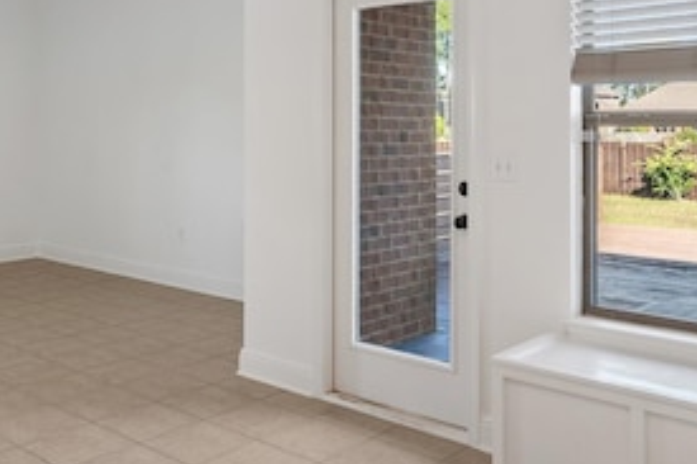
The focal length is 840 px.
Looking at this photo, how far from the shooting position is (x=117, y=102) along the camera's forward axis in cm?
761

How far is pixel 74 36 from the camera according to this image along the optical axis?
7982mm

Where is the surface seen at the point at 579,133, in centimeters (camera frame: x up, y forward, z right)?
(40, 329, 90)

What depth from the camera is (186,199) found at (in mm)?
7134

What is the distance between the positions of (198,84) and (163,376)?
2.96 meters

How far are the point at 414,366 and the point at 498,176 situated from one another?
3.52 ft

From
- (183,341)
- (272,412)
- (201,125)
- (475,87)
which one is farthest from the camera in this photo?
(201,125)

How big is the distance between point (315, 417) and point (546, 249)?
1426 mm

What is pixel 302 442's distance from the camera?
3.79 metres

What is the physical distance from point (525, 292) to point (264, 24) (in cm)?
200

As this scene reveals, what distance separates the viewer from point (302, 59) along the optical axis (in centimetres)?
420

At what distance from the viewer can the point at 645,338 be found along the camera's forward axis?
3.12 m

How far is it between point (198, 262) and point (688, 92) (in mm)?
4815

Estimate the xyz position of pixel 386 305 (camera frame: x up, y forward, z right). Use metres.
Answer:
(-0.35, 4.19, 0.18)

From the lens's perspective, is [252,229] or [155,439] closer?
[155,439]

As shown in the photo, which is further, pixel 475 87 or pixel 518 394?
pixel 475 87

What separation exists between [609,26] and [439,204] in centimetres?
114

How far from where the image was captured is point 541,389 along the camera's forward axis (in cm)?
294

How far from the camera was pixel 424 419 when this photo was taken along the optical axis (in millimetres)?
4003

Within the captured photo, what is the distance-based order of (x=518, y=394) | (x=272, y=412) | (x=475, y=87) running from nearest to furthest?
(x=518, y=394), (x=475, y=87), (x=272, y=412)

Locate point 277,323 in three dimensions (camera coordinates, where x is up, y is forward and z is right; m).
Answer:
(-0.47, 4.54, -0.38)

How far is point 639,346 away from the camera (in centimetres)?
313

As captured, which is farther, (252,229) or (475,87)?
(252,229)
